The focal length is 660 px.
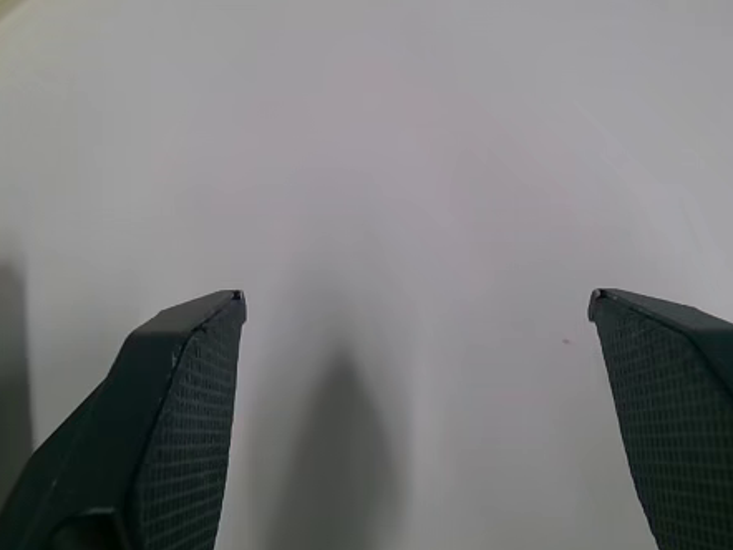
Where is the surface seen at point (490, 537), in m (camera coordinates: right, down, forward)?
(0.023, 0.048, 0.120)

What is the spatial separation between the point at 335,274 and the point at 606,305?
7.0cm

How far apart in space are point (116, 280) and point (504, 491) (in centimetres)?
9.4

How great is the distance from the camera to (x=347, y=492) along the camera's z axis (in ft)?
0.405

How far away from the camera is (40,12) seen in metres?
0.212

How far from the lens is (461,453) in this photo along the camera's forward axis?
5.15 inches

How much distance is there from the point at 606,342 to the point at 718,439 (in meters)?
0.033

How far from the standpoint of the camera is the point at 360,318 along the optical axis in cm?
14.9

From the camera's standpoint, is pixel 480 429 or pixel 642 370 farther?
pixel 480 429

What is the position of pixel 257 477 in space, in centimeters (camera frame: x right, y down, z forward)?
(-2.0, 3.8, 12.3)

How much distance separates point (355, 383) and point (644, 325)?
0.066 metres

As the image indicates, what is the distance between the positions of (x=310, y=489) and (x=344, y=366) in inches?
1.09

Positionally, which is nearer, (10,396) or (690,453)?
(690,453)

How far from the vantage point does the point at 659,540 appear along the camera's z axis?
0.081 metres

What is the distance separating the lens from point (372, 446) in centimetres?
13.0

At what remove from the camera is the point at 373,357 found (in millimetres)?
143

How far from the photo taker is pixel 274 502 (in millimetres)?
120

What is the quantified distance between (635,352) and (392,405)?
59mm

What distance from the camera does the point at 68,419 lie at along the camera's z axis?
65 millimetres

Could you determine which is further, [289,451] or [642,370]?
[289,451]

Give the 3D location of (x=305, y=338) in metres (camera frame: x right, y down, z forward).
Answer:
(-0.013, 0.014, 0.143)
